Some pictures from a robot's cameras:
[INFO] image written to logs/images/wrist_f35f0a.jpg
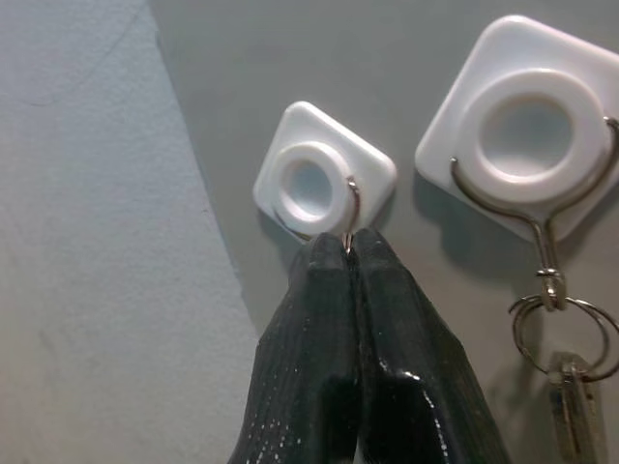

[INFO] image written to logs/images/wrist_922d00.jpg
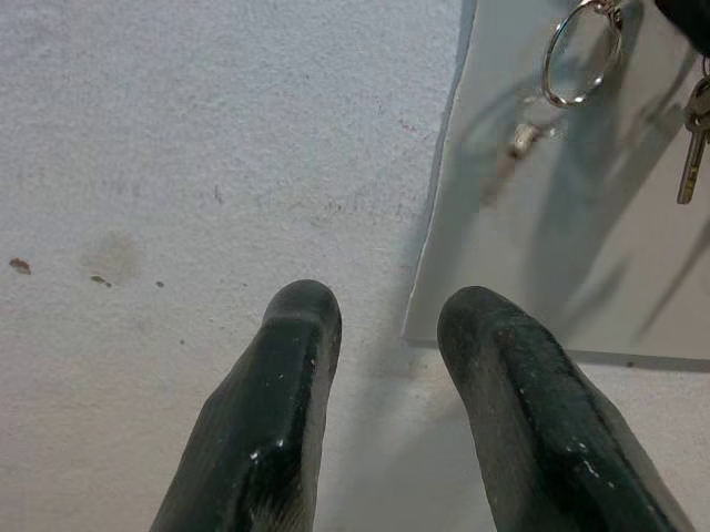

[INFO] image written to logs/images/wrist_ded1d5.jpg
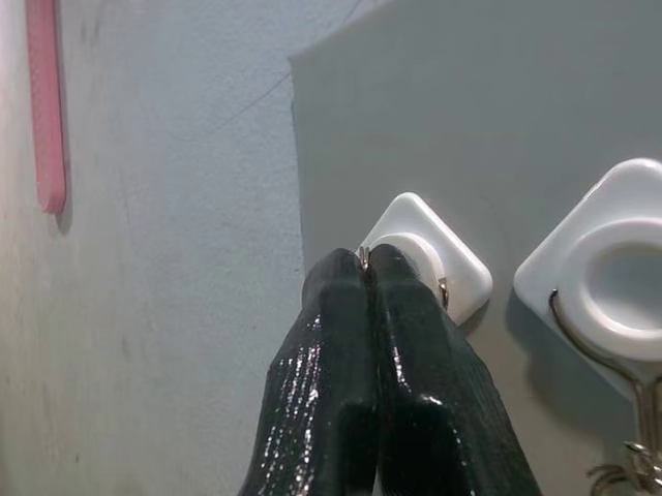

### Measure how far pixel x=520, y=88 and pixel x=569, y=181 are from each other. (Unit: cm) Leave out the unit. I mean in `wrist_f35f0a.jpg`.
2.2

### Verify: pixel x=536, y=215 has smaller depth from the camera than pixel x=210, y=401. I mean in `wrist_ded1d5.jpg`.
Yes

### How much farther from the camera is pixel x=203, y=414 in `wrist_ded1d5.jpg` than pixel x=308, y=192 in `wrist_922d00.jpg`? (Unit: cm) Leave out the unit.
3.9

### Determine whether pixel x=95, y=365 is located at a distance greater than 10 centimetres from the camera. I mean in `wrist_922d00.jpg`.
Yes

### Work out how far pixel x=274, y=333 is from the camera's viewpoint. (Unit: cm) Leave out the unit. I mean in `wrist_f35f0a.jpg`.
6.6

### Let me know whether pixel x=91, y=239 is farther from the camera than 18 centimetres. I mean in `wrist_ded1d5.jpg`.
Yes

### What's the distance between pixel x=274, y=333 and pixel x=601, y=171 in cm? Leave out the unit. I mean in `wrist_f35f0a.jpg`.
7.3

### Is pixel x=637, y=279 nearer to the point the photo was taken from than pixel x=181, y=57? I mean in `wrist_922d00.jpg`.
No

